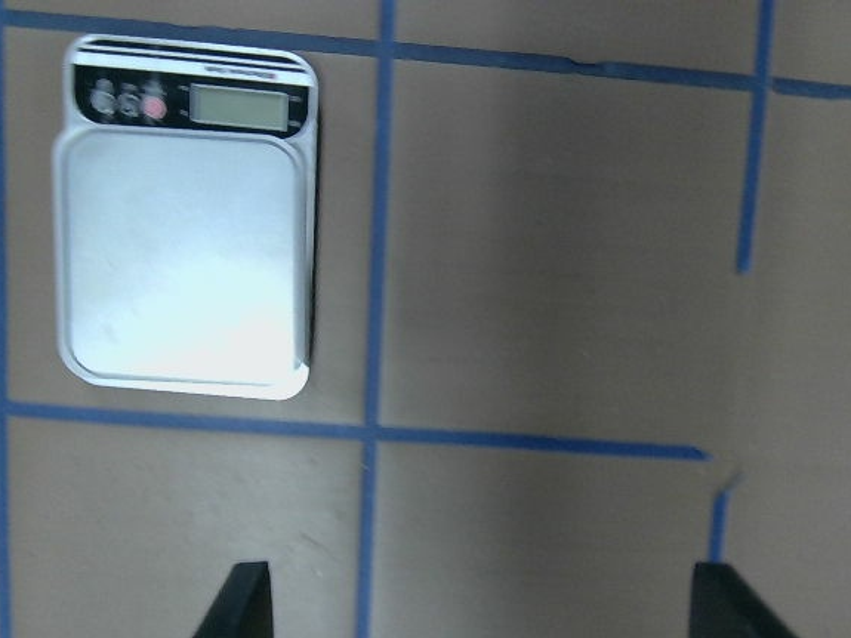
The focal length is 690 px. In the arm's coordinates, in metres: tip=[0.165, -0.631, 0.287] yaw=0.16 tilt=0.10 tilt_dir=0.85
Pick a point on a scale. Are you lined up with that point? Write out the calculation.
Scale: at (187, 147)
Going straight down, the gripper lands at: (409, 348)
Error right in the image ≈ -0.131 m
Error up in the image ≈ 0.128 m
Image right, in the arm's axes = (cos(yaw), sin(yaw)) = (cos(0.16), sin(0.16)) = (0.987, 0.159)
Image up, in the arm's axes = (-sin(yaw), cos(yaw)) = (-0.159, 0.987)
Move = error right * image right + error up * image up = -0.131 * (0.987, 0.159) + 0.128 * (-0.159, 0.987) = (-0.150, 0.106) m
Target = tip + move = (0.165, -0.631) + (-0.150, 0.106) = (0.015, -0.525) m
Length of the move = sqrt((-0.150)^2 + 0.106^2) = 0.184 m
Lined up (within 0.02 m)? 0.184 >= 0.02, so no
